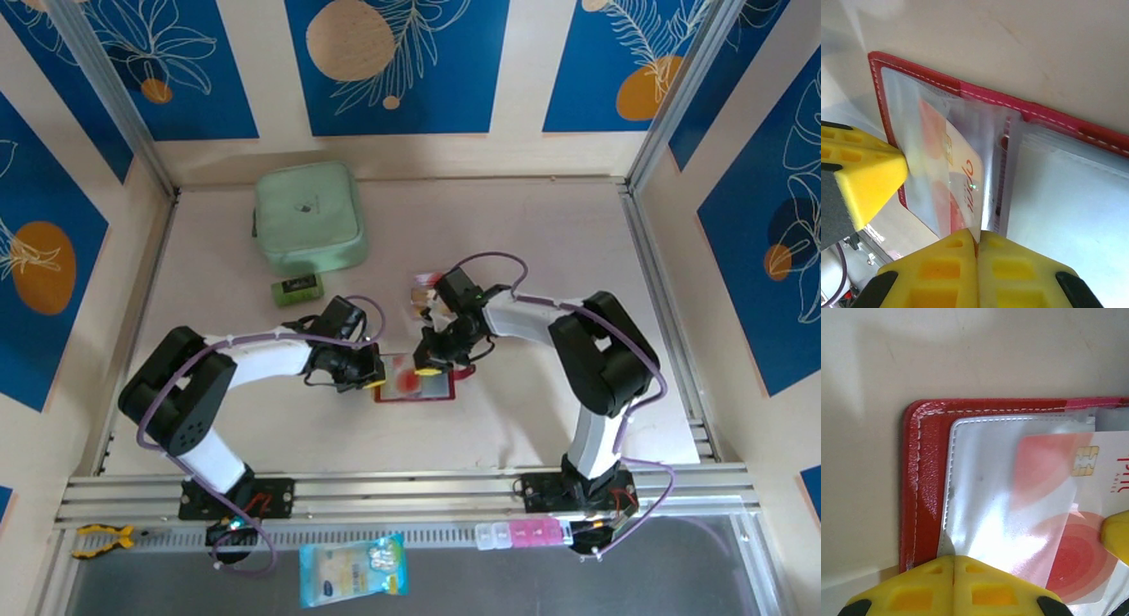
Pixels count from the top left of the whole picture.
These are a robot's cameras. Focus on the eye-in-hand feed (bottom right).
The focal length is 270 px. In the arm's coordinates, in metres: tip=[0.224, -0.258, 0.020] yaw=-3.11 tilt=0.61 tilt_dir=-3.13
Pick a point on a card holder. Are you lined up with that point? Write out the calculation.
Card holder: at (923, 477)
Going straight down, the gripper lands at: (948, 563)
Error right in the picture ≈ -0.009 m
Error up in the picture ≈ 0.038 m
Picture right, in the arm's axes = (cos(yaw), sin(yaw)) = (cos(-3.11), sin(-3.11)) = (-1.000, -0.032)
Picture up, in the arm's axes = (-sin(yaw), cos(yaw)) = (0.032, -1.000)
Move = error right · picture right + error up · picture up = -0.009 · (-1.000, -0.032) + 0.038 · (0.032, -1.000) = (0.010, -0.038) m
Goal = tip + move = (0.224, -0.258) + (0.010, -0.038) = (0.234, -0.296) m
Distance to move = √(0.010² + (-0.038)²) = 0.039 m
Lined up (within 0.02 m)? 0.039 ≥ 0.02, so no
